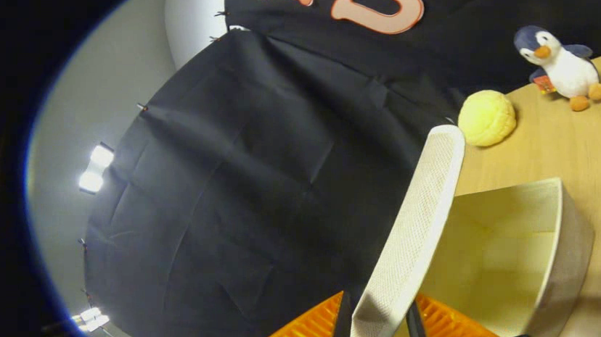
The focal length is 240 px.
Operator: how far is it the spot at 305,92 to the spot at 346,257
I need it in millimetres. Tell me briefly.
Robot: Between the spot at 305,92 and the spot at 346,257, the distance is 830 mm.
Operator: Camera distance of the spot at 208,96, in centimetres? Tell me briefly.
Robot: The distance between the lens and the spot at 208,96 is 101.4 cm.
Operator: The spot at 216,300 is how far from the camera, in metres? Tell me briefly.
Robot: The spot at 216,300 lies at roughly 0.746 m from the camera.
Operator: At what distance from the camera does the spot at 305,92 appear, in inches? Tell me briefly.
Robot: From the viewpoint of this photo, the spot at 305,92 is 40.6 in away.
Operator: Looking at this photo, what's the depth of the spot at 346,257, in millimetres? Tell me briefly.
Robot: The range from the camera to the spot at 346,257 is 870 mm.
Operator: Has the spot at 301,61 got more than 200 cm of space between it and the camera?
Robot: no
